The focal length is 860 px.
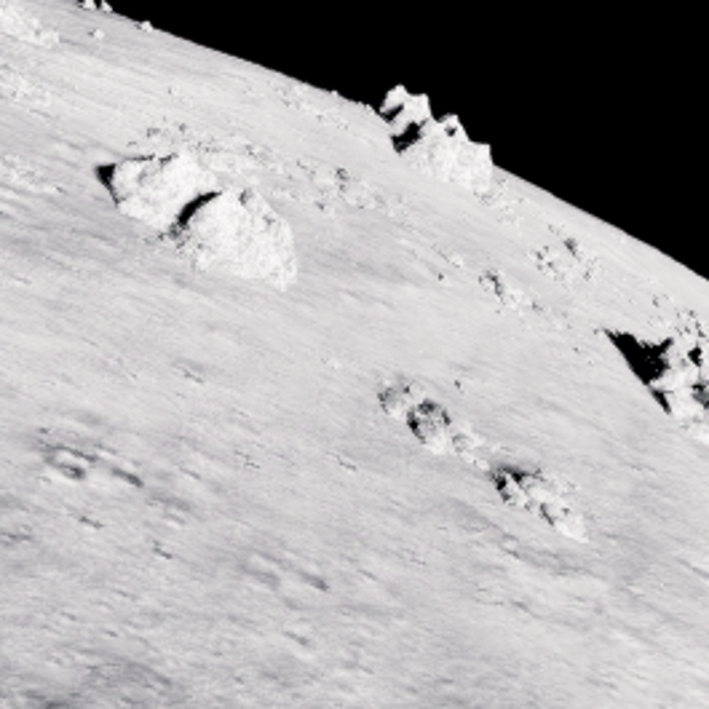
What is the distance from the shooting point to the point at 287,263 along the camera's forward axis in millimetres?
29574

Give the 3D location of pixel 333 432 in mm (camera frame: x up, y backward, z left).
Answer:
(-1936, -22790, 658)

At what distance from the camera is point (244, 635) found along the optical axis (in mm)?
14585

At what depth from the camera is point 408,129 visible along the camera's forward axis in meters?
57.1

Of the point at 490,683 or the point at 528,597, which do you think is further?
the point at 528,597

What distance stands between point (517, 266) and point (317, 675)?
35050 millimetres

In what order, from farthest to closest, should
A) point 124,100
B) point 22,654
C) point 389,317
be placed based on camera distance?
point 124,100, point 389,317, point 22,654

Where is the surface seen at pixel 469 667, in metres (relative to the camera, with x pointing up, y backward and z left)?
(-5.88, -17.34, -2.09)

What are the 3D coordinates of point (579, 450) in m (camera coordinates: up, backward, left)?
(-3.16, -31.05, -7.61)

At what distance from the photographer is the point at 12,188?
83.6ft

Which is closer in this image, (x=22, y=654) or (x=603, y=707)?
(x=22, y=654)

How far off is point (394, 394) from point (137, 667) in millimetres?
14781

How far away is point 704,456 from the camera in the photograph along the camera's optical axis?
3792cm

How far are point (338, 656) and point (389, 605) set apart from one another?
91.9 inches

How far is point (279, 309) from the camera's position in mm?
27773

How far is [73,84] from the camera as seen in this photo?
37.4 metres

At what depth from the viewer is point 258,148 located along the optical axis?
40.3m

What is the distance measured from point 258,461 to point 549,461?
1262 centimetres

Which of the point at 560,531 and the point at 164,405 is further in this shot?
the point at 560,531

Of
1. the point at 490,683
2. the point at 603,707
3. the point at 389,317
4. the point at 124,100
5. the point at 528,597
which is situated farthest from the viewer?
the point at 124,100

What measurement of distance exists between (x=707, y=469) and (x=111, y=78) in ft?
105

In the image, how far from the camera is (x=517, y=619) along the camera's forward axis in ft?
65.1

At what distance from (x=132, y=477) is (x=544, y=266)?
35983 mm
